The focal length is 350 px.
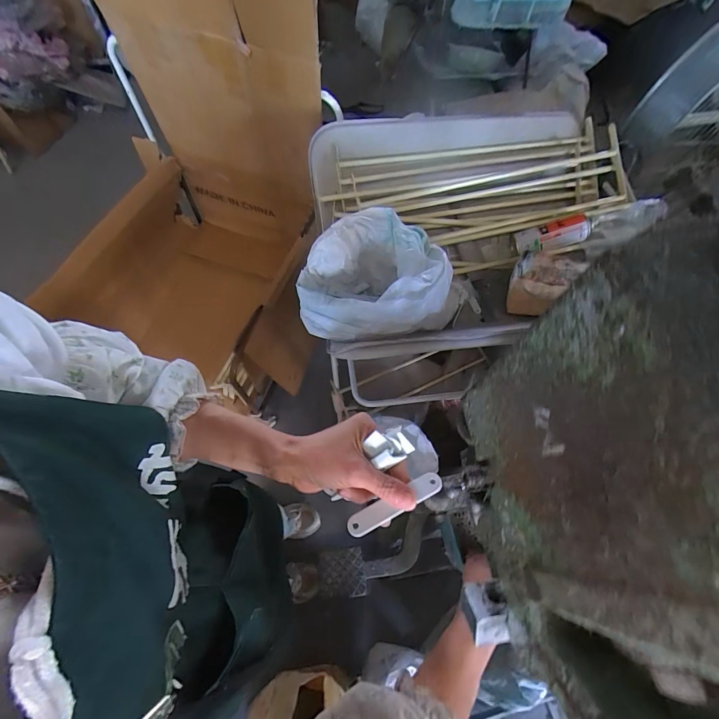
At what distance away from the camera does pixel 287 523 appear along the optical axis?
1166 millimetres

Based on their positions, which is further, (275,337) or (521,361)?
(275,337)

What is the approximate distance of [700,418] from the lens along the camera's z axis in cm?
7.1

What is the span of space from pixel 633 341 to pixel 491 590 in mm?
170

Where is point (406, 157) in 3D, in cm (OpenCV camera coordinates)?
(12.4, -52.6, 90.9)

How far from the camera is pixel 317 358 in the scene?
109.2 cm

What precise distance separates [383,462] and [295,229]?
55.96 inches

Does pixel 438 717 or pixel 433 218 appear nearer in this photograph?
pixel 438 717

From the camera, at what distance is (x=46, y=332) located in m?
0.265

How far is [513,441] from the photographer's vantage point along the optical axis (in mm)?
143

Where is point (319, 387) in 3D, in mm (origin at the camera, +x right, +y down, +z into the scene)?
(-130, 90, 1138)

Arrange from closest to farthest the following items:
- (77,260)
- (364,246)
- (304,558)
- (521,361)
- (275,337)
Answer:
(521,361) → (364,246) → (275,337) → (304,558) → (77,260)

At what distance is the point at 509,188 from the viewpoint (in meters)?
0.883

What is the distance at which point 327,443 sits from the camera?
30.9cm

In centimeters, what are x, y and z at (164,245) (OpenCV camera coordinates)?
(-87.4, -51.3, 156.2)

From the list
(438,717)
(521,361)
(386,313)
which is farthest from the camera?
(386,313)

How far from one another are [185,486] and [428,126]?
3.284 feet

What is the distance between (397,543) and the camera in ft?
3.666

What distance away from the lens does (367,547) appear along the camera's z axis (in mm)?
1123

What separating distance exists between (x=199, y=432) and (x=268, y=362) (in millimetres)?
752

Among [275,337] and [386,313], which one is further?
[275,337]

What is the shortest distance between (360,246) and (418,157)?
0.408 m

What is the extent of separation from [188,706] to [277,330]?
2.678 feet
